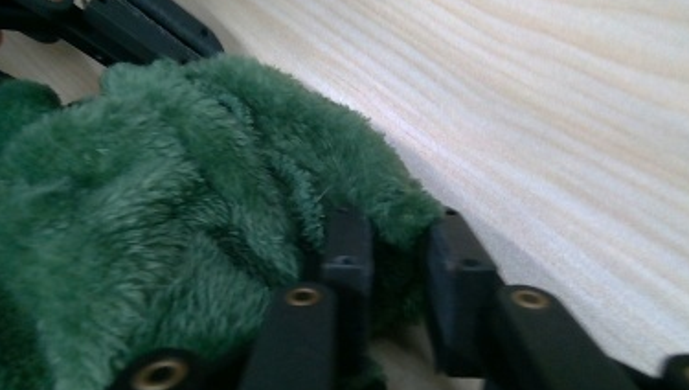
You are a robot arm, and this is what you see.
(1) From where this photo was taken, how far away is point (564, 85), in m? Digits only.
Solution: 0.131
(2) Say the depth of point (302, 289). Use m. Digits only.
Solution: 0.069
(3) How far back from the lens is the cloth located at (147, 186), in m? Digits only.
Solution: 0.075
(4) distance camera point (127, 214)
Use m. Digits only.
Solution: 0.080
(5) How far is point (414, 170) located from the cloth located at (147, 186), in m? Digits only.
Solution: 0.081
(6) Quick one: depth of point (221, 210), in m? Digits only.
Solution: 0.080
